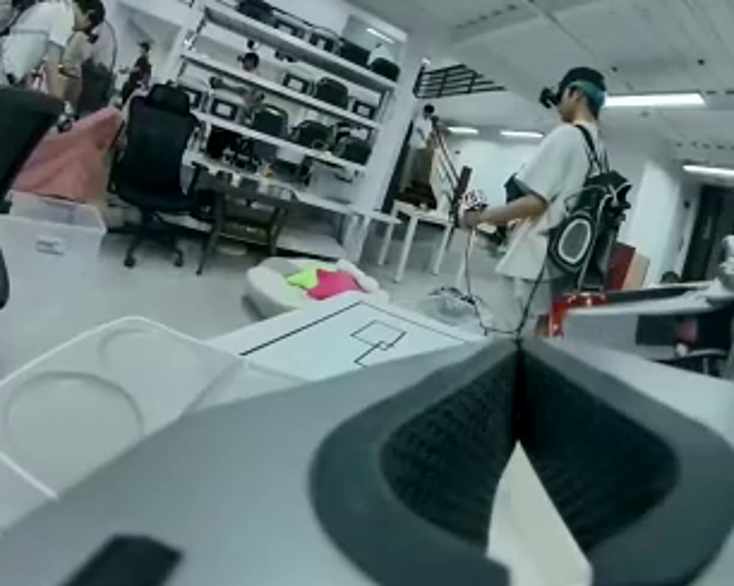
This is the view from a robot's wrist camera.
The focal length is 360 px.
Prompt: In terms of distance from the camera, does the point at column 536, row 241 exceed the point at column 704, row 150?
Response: no

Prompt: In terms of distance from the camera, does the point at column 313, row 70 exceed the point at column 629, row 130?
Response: no

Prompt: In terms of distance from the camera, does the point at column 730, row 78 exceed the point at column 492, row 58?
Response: no

